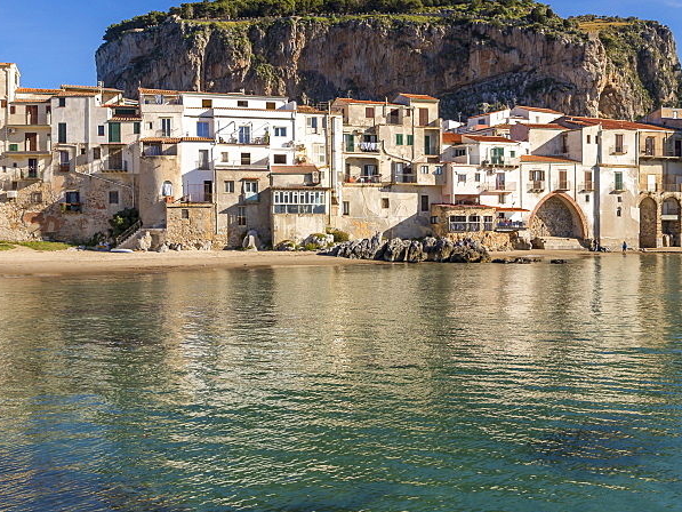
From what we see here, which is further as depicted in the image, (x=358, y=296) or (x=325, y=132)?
(x=325, y=132)

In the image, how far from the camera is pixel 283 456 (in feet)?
36.2

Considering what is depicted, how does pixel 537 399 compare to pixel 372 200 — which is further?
pixel 372 200

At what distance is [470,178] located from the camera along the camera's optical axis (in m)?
75.4

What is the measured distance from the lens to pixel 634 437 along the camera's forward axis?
11934mm

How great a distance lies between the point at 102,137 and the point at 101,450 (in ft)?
208

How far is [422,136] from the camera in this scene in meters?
77.4

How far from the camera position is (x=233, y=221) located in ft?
225

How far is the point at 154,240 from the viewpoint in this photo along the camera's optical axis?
216 feet

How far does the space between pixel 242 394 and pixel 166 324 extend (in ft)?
39.5

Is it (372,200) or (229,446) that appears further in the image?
(372,200)

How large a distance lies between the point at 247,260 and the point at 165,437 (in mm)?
48018

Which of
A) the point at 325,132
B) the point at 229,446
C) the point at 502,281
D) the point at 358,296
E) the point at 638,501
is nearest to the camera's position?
the point at 638,501

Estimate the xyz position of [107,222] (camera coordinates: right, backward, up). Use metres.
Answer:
(-21.95, -70.10, 3.15)

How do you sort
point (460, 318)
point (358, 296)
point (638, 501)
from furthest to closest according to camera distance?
point (358, 296)
point (460, 318)
point (638, 501)

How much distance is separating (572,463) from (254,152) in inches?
2478

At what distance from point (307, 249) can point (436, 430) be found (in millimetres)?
55037

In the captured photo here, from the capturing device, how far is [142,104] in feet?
236

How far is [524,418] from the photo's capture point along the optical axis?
13.1m

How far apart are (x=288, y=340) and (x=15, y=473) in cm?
1252

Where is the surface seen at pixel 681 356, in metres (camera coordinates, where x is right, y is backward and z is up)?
(9.13, -19.45, -2.68)

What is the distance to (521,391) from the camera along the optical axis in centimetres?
1528

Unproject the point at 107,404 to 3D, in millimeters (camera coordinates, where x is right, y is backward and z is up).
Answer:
(-4612, -14606, -2934)
